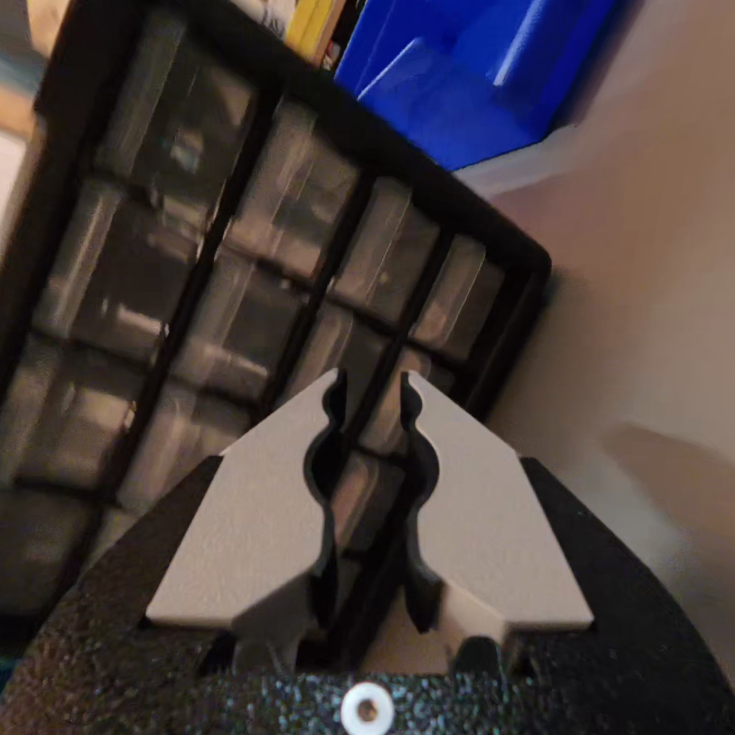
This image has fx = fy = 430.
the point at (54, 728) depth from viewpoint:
0.047 metres
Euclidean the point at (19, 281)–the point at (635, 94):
0.294 metres
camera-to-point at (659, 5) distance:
0.254 metres
